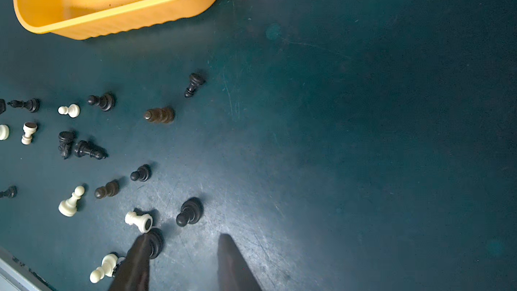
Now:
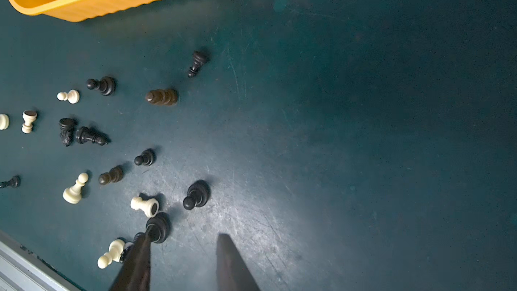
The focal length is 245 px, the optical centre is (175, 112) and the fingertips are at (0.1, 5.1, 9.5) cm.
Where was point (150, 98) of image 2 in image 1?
[148, 117]
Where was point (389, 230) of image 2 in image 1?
[374, 252]
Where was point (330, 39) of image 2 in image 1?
[318, 67]
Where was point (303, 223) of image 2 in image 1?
[291, 243]
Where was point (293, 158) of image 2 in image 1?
[283, 179]
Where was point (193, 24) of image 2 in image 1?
[191, 47]
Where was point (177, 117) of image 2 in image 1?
[173, 134]
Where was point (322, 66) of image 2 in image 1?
[311, 93]
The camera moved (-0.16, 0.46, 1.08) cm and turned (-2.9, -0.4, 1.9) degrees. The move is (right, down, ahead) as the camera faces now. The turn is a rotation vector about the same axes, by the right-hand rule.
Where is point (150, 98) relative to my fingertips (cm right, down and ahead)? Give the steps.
Same point in image 1: (148, 117)
Lens distortion: small
Corrected for the turn = (148, 117) rotated by (2.9, 0.4, -1.9) degrees = (150, 105)
Shift in y = 105 - 98 = 7 px, too small to triangulate
Estimated depth ≈ 22.5 cm
Right of the camera ≈ -2.2 cm
Down from the camera ≈ -1.1 cm
Offset = (right, down, depth) - fingertips = (-2.2, -1.1, 22.5) - (0.1, 5.1, 9.5) = (-2.3, -6.2, 13.0) cm
Would closing now pinch that exact spot? no
